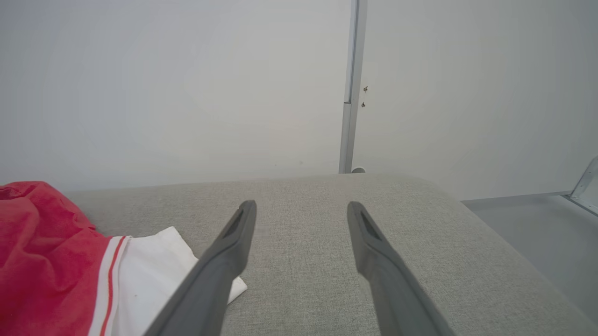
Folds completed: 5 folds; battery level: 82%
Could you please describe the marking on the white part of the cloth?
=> A thin red stripe runs along the white part, close to where it meets the red part.
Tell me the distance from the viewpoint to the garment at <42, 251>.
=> around 21.6 centimeters
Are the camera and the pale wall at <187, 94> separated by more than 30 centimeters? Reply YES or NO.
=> YES
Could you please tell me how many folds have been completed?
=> 5 folds have been completed.
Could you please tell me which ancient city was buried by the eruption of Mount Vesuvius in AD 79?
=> Pompeii
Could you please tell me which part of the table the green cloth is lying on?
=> The cloth is red and white, not green; it's on the left.
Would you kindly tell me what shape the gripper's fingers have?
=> The fingers are long and slanted, narrowing towards their tips.
